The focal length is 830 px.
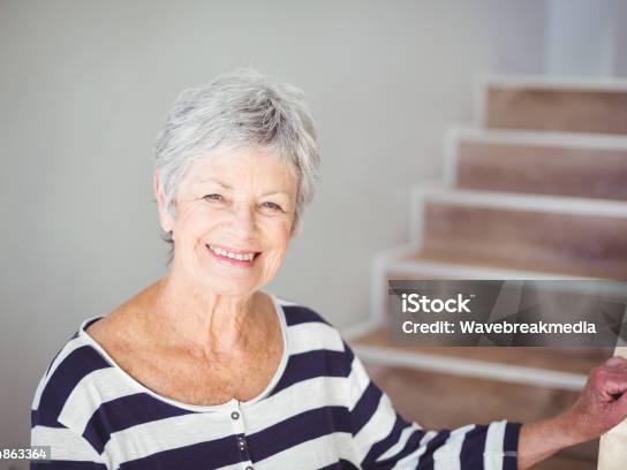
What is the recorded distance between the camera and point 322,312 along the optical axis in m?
2.58

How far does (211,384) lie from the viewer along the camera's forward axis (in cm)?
124

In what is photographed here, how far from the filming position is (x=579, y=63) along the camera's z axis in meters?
4.50

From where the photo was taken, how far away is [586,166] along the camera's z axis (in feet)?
9.45

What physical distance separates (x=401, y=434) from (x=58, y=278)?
2.36 ft

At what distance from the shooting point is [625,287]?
2289 millimetres

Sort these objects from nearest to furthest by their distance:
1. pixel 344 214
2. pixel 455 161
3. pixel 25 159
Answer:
1. pixel 25 159
2. pixel 344 214
3. pixel 455 161

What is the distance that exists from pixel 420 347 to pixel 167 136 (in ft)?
5.19

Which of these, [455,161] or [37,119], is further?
[455,161]

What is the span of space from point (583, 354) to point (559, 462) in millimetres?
1109

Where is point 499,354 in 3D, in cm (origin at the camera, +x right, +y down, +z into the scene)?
(57, 36, 253)

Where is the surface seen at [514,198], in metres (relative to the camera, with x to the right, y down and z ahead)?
(0.68, -0.12, 2.81)

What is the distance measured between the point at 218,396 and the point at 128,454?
16cm

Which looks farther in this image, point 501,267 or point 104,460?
point 501,267

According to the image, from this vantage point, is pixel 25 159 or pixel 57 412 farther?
pixel 25 159

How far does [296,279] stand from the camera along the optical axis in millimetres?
2411

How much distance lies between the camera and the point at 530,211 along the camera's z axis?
2.77 metres

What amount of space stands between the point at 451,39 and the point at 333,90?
0.91 m

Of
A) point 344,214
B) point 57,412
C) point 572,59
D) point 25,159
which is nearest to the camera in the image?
point 57,412

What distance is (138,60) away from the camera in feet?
5.72

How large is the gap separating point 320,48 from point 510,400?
114cm

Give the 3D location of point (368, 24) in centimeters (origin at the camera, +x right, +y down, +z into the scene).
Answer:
(17, -66, 263)

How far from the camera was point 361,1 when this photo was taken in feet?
8.47
